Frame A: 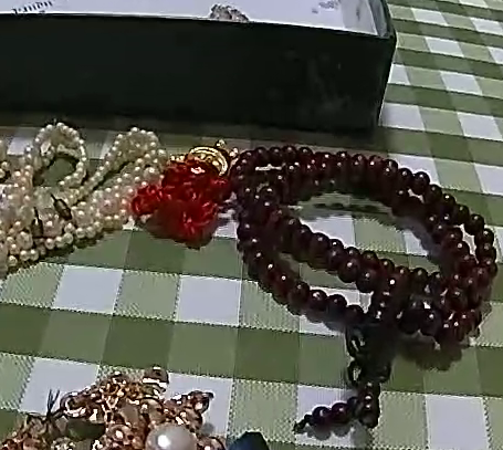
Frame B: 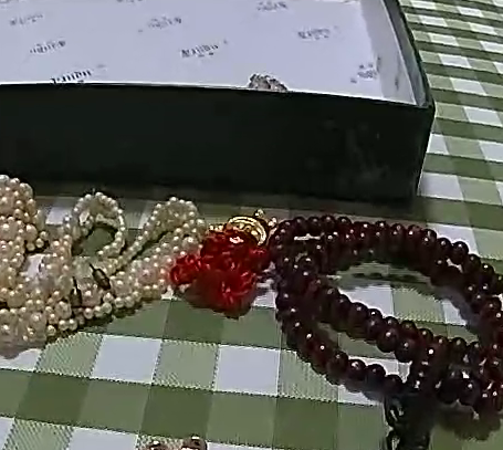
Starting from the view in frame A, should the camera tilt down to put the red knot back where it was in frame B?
No.
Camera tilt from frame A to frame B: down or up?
Up.
